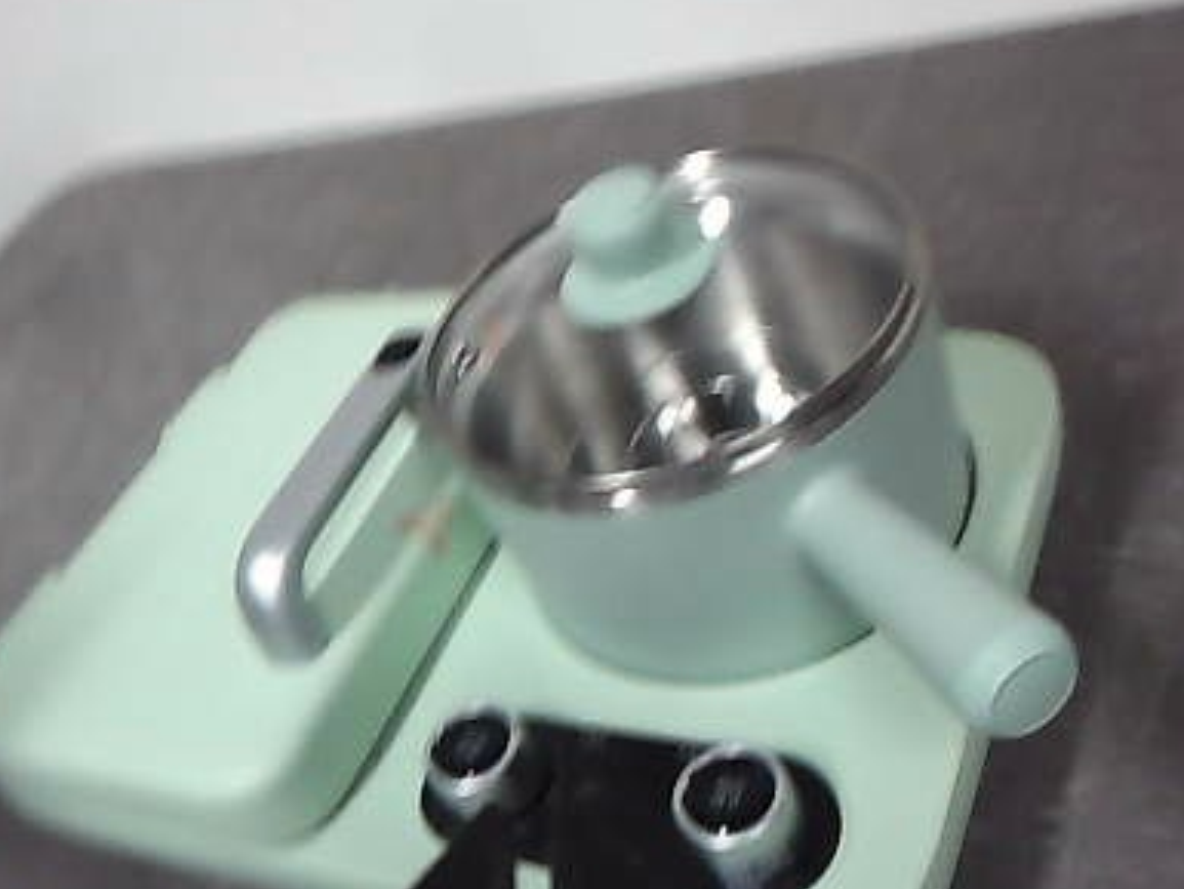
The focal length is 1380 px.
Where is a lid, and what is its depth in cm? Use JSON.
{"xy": [708, 312], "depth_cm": 42.9}
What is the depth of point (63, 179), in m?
1.147
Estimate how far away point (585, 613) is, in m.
0.429
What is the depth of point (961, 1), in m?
0.750
